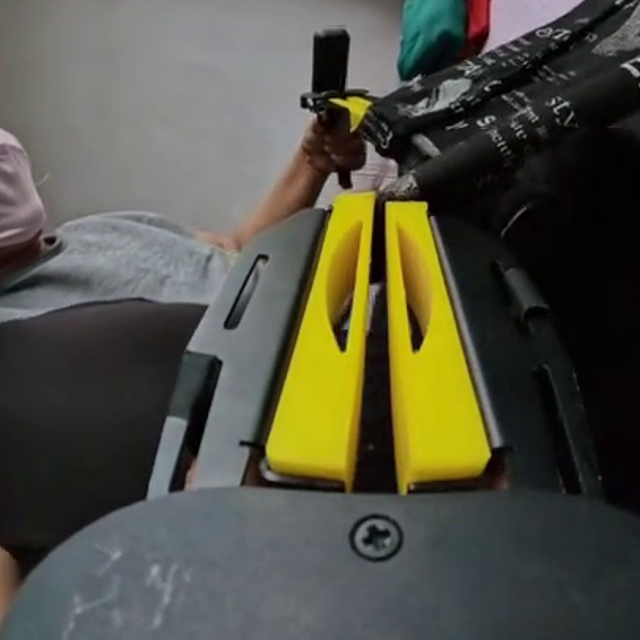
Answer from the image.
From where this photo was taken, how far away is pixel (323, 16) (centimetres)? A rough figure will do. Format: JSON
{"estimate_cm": 183}
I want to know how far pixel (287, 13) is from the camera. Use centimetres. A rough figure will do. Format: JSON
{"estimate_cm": 182}
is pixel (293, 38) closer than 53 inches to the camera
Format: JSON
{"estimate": false}
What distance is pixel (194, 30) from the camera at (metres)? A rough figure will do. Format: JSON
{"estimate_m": 1.82}
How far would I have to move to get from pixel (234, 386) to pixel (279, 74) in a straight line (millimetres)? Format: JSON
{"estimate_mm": 2216}
